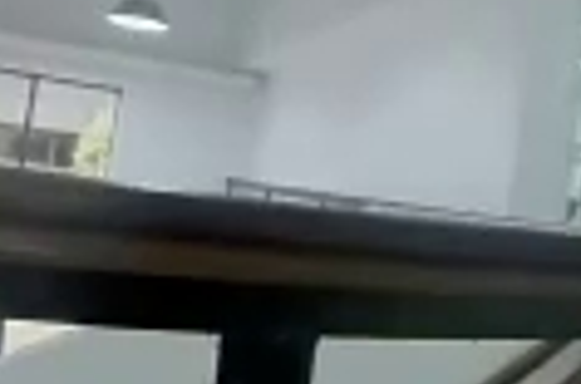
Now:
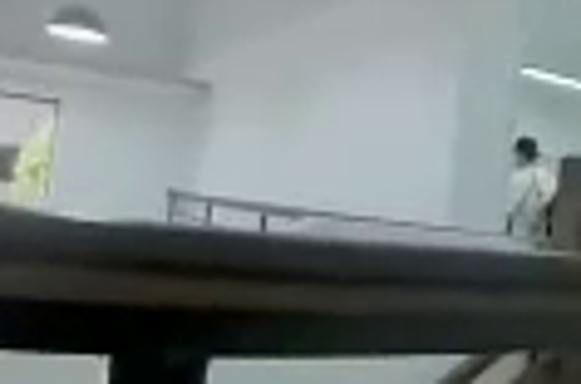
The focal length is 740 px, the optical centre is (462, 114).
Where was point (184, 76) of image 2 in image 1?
[244, 66]
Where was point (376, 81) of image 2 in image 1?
[437, 72]
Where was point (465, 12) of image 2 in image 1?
[527, 3]
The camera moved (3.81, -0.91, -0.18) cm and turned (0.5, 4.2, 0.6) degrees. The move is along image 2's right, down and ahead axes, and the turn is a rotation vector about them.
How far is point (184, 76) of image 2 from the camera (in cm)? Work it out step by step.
Same point in image 1: (244, 66)
Lens distortion: too large to triangulate
Depth by eye ~ 644.0 cm
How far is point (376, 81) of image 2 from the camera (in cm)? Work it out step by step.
Same point in image 1: (437, 72)
Lens distortion: small
Without the rotation = (437, 72) rotated by (-0.5, -4.2, -0.6) degrees = (382, 79)
Disparity in x = 382 - 376 = 6 px, too small to triangulate
Depth by eye ~ 441.3 cm
